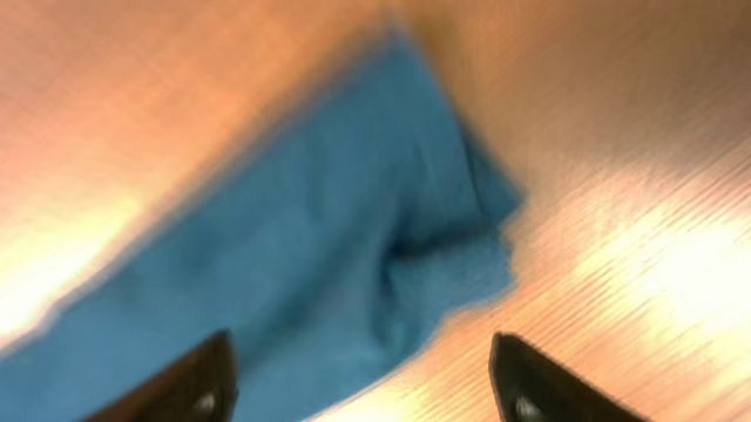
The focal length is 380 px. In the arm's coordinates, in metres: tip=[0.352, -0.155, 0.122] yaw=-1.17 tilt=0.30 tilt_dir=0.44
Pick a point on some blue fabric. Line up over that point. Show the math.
Blue fabric: pixel (337, 245)
Where the gripper would land: (376, 243)
Gap right in the picture: about -0.022 m
Gap up in the picture: about -0.001 m
Picture right, in the arm's axes = (cos(yaw), sin(yaw)) = (cos(-1.17), sin(-1.17)) = (0.390, -0.921)
Picture up, in the arm's axes = (-sin(yaw), cos(yaw)) = (0.921, 0.390)
Move = gap right * picture right + gap up * picture up = -0.022 * (0.390, -0.921) + (-0.001) * (0.921, 0.390) = (-0.010, 0.020) m
New position = tip + move = (0.352, -0.155) + (-0.010, 0.020) = (0.342, -0.135) m
Distance to move = sqrt((-0.010)^2 + 0.020^2) = 0.022 m
Lined up before the move (within 0.02 m)? 0.022 >= 0.02, so no
